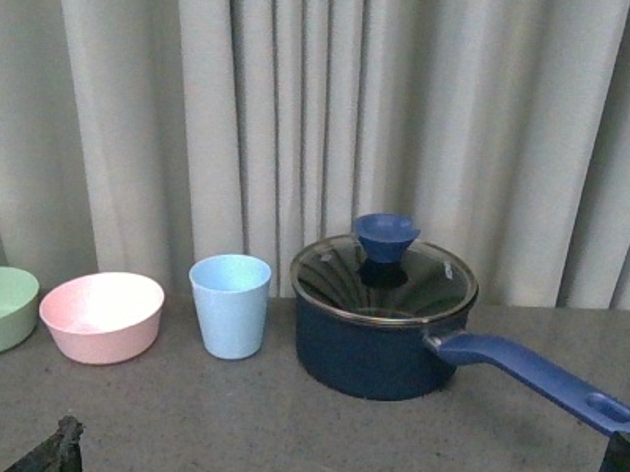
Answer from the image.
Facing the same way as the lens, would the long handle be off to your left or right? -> Right
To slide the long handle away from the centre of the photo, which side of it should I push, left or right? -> Left
